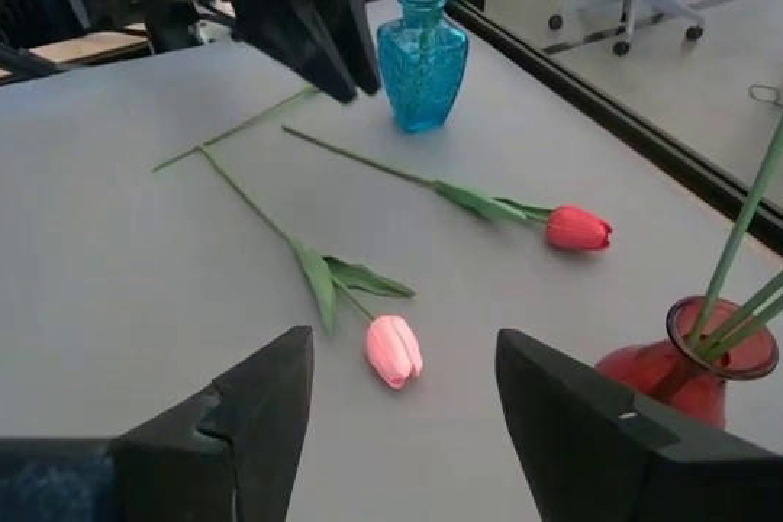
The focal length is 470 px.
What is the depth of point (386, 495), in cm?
26.2
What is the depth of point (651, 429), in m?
0.062
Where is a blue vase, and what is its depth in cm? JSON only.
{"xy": [422, 44], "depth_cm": 40.6}
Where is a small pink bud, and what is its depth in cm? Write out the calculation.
Position in the image: (393, 348)
Opposite edges: (374, 321), (409, 374)
Size in pixels = √((409 - 374)² + (374 - 321)²) = 64 px
Actual size ≈ 4.1 cm
Depth = focal length · actual size / size in pixels = 470 · 4.1 / 64 = 30.1 cm
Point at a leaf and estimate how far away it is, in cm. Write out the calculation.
Position in the image: (351, 274)
Opposite edges: (329, 268), (414, 293)
Size in pixels = √((414 - 329)² + (293 - 268)²) = 89 px
Actual size ≈ 6.8 cm
Depth = focal length · actual size / size in pixels = 470 · 6.8 / 89 = 35.9 cm
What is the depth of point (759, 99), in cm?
187.5
